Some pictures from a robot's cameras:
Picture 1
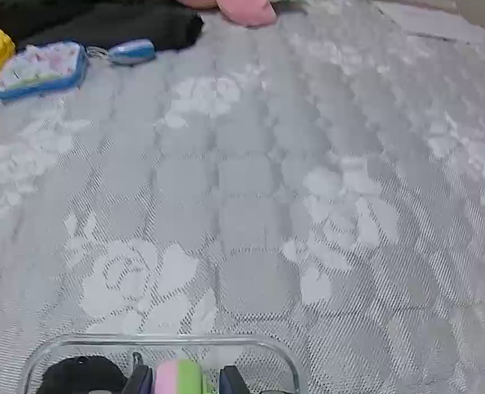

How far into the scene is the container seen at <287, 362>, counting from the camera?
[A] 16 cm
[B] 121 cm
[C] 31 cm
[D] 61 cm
[C] 31 cm
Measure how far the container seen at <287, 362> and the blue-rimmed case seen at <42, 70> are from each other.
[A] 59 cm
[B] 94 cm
[A] 59 cm
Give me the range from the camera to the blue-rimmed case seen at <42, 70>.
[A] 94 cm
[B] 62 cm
[B] 62 cm
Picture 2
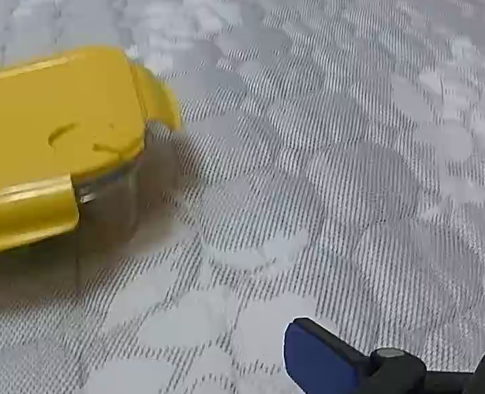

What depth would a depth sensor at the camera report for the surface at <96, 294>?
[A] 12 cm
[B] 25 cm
[B] 25 cm
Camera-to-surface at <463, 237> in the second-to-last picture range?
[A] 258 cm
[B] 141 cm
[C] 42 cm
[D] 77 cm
[C] 42 cm
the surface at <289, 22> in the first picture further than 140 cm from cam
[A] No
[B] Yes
[A] No
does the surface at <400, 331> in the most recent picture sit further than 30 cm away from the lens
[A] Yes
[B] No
[B] No
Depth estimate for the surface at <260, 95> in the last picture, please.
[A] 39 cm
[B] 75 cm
[A] 39 cm
